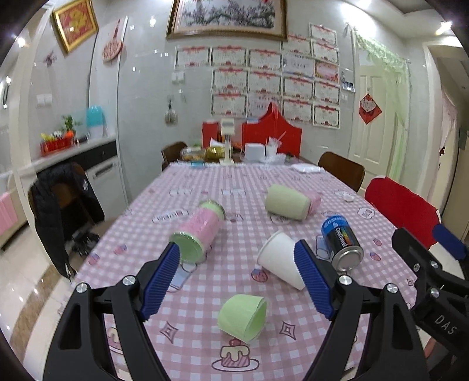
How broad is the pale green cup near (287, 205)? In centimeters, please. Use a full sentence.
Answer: The pale green cup near (287, 205) is approximately 7.2 cm in width.
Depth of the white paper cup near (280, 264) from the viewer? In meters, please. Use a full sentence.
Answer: From where the picture was taken, the white paper cup near (280, 264) is about 0.252 m away.
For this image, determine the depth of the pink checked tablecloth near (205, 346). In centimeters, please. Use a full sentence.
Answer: The pink checked tablecloth near (205, 346) has a depth from the camera of 16.3 cm.
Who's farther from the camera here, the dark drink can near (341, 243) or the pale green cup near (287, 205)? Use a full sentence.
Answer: Of the pair the dark drink can near (341, 243) and the pale green cup near (287, 205), the one farther out is the pale green cup.
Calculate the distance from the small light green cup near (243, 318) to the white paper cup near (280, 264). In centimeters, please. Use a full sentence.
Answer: Taking depth into account, the small light green cup near (243, 318) and the white paper cup near (280, 264) are 11.4 cm apart.
